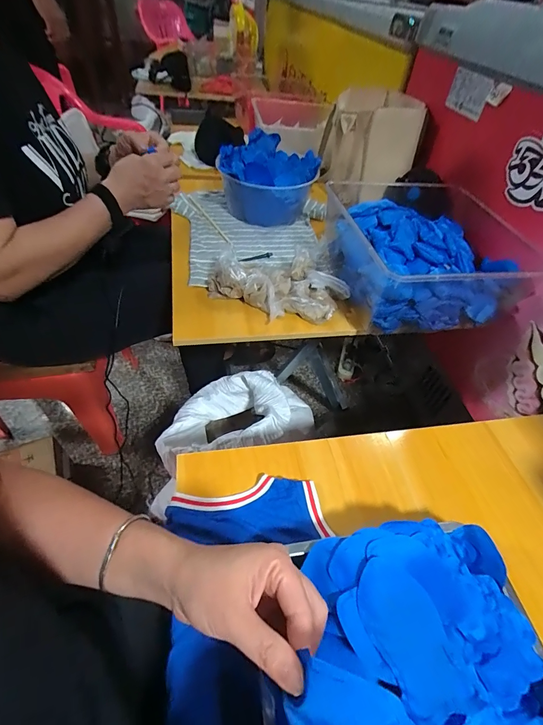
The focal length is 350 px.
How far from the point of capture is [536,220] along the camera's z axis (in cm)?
64.9

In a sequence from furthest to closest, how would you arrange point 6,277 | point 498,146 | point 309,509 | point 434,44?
point 434,44 → point 498,146 → point 6,277 → point 309,509

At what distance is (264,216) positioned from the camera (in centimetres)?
88.9

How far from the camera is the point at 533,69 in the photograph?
25.32 inches

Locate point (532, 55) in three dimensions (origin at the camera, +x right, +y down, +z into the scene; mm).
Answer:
(487, -572, 647)

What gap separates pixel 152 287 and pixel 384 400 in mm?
975

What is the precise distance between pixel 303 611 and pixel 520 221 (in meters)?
0.792

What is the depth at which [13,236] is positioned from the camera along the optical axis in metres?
0.540

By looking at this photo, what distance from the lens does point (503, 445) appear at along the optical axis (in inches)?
21.71

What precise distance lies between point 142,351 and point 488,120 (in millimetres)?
1255

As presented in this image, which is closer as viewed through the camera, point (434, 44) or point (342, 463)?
point (342, 463)

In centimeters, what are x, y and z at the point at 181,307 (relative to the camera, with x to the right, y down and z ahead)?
(-16.2, -10.0, 62.2)

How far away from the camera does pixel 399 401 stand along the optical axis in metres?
1.343

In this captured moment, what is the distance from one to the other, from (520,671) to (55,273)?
76.2 cm

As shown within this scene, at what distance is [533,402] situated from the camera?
2.122ft

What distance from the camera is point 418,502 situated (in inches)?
17.90

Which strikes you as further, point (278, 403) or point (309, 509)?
point (278, 403)

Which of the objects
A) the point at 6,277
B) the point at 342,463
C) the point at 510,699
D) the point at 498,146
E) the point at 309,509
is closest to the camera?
the point at 510,699

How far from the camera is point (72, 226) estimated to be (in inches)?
22.75

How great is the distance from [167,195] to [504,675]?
0.798 meters

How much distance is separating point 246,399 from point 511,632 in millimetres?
637

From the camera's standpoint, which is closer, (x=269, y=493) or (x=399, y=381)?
(x=269, y=493)

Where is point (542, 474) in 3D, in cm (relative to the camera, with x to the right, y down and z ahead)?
(41.5, 17.2, 53.1)
